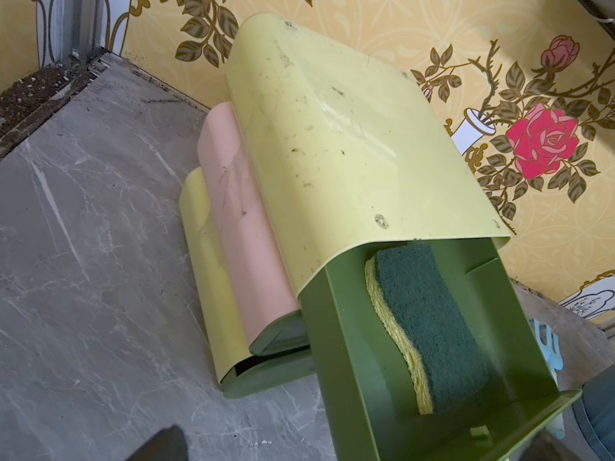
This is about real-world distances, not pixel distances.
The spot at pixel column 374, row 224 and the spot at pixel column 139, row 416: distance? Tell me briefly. roughly 24.0 centimetres
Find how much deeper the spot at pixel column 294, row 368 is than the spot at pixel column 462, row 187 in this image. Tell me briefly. 5.0 centimetres.
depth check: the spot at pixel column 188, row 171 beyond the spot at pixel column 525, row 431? yes
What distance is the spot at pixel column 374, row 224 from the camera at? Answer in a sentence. That's 19.5 centimetres.
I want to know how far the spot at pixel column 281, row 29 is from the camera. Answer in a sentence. It's about 26.7 centimetres away.
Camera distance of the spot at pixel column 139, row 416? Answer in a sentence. I'd estimate 29.3 centimetres.
